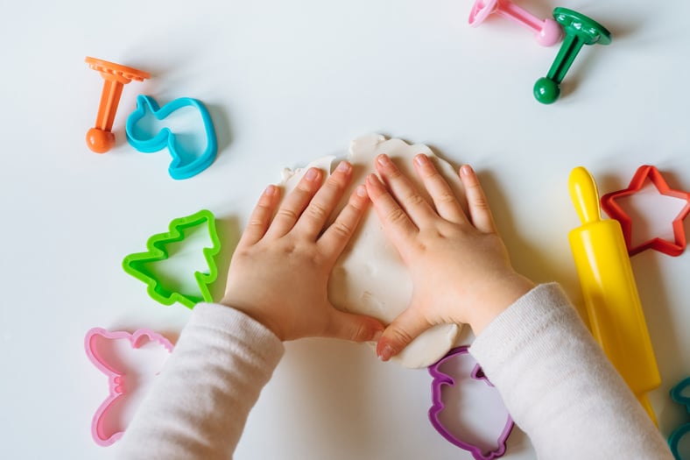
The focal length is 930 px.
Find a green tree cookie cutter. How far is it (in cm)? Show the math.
Pixel: (163, 254)
Endpoints: (146, 290), (214, 222)
Span in the image = √((214 − 146)² + (290 − 222)²) = 96 px
Actual span ≈ 6.3 cm
Distance = focal length × actual span ÷ span in the image = 930 × 6.3 ÷ 96 = 61.0 cm
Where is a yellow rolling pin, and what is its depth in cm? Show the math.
Pixel: (610, 291)
Endpoints: (575, 168), (654, 422)
Span in the image = √((654 − 575)² + (422 − 168)²) = 266 px
Actual span ≈ 16.3 cm
Distance = focal length × actual span ÷ span in the image = 930 × 16.3 ÷ 266 = 57.0 cm
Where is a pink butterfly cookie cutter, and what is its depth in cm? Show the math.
Pixel: (115, 377)
Endpoints: (102, 445), (124, 331)
Span in the image = √((124 − 102)² + (445 − 331)²) = 116 px
Actual span ≈ 7.6 cm
Distance = focal length × actual span ÷ span in the image = 930 × 7.6 ÷ 116 = 60.9 cm
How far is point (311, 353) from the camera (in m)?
0.602
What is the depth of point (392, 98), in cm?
62.3
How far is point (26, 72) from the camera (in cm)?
65.3
